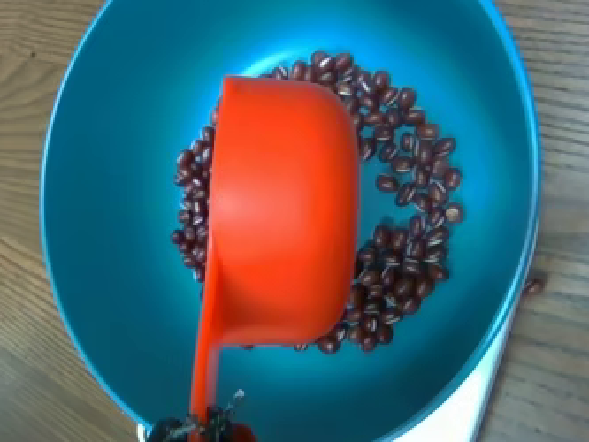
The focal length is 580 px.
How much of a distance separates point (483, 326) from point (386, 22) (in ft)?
0.36

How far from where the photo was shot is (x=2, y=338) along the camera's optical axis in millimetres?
366

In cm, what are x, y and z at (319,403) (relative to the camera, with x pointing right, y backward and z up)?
(0.8, -19.2, -6.1)

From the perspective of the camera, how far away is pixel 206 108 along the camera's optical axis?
0.24 metres

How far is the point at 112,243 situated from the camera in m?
0.23

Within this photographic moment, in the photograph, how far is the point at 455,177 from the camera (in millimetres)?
202

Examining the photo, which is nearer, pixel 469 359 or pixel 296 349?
pixel 469 359

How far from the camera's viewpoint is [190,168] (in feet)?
0.80

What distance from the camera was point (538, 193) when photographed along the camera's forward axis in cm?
13.2

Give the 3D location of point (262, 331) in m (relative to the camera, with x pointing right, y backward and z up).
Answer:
(-0.007, -0.115, -0.022)

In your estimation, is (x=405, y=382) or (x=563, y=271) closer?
(x=405, y=382)

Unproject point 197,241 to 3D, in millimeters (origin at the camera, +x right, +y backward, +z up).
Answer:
(-42, -243, -9)

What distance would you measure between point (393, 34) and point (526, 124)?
0.08m

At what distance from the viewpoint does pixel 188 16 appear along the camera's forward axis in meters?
0.21

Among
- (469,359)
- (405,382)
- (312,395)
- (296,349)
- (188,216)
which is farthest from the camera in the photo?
(188,216)

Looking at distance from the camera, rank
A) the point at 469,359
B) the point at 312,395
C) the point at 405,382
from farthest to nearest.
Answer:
the point at 312,395, the point at 405,382, the point at 469,359

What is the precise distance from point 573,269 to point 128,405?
16.8 centimetres

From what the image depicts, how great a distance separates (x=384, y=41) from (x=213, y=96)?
7.3 cm

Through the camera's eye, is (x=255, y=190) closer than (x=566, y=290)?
Yes

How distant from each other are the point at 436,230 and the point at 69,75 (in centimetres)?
14.1

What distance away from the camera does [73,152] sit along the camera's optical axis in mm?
213

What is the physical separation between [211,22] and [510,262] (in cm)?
13.7

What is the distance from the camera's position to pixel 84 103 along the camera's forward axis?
21.0cm
